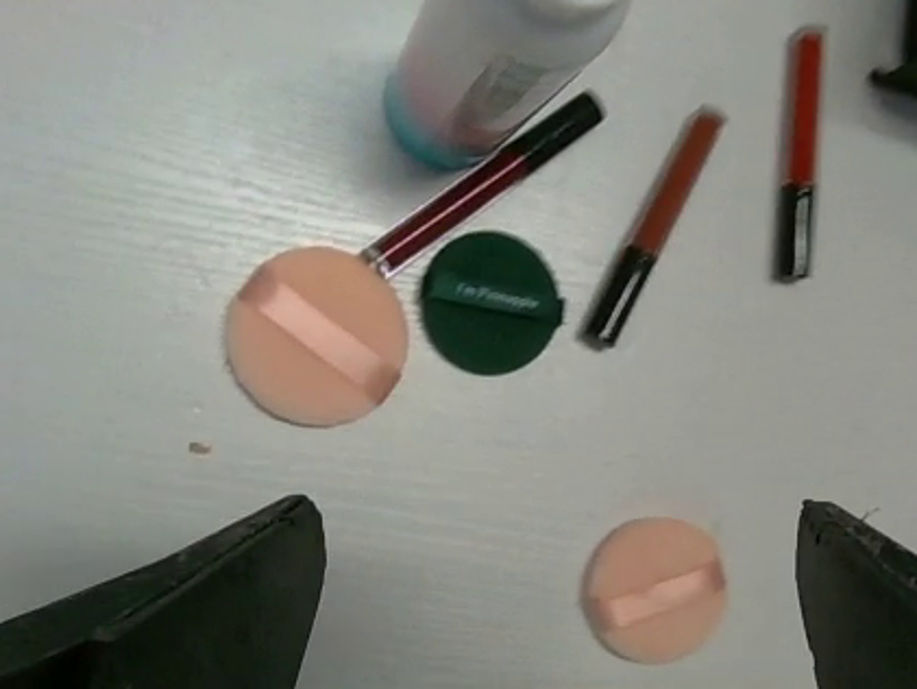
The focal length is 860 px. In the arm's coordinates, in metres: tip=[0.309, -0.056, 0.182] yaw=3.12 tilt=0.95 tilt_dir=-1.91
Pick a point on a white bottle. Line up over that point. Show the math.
White bottle: at (523, 9)
Where the gripper would land: (388, 469)
Offset right in the image ≈ 0.007 m
Offset up in the image ≈ 0.107 m
Image right, in the arm's axes = (cos(yaw), sin(yaw)) = (cos(3.12), sin(3.12)) = (-1.000, 0.022)
Image up, in the arm's axes = (-sin(yaw), cos(yaw)) = (-0.022, -1.000)
Move = offset right × image right + offset up × image up = 0.007 × (-1.000, 0.022) + 0.107 × (-0.022, -1.000) = (-0.009, -0.107) m
Target = tip + move = (0.309, -0.056) + (-0.009, -0.107) = (0.300, -0.163) m
Length of the move = √((-0.009)² + (-0.107)²) = 0.107 m
Lined up to begin with (within 0.02 m)? 0.107 ≥ 0.02, so no
